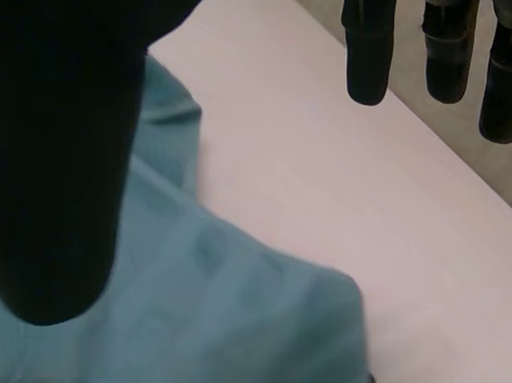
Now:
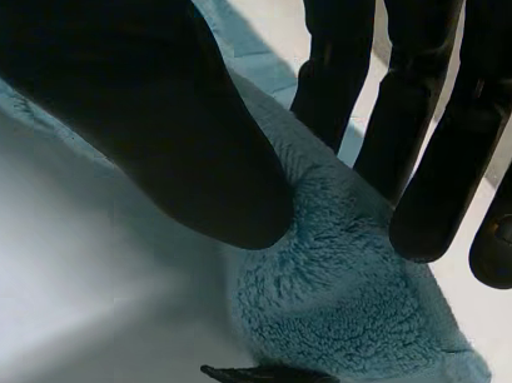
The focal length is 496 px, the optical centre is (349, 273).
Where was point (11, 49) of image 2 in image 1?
on the gripper
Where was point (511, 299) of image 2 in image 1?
out of view
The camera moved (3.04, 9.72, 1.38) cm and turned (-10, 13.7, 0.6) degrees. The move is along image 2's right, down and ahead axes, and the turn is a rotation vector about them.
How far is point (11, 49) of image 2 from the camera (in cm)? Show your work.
In image 1: it moves with the camera, so can't triangulate
Depth by eye ≈ 6.0 cm
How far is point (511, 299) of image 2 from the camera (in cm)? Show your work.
In image 1: out of view, so can't triangulate
Depth by eye ≈ 49.0 cm
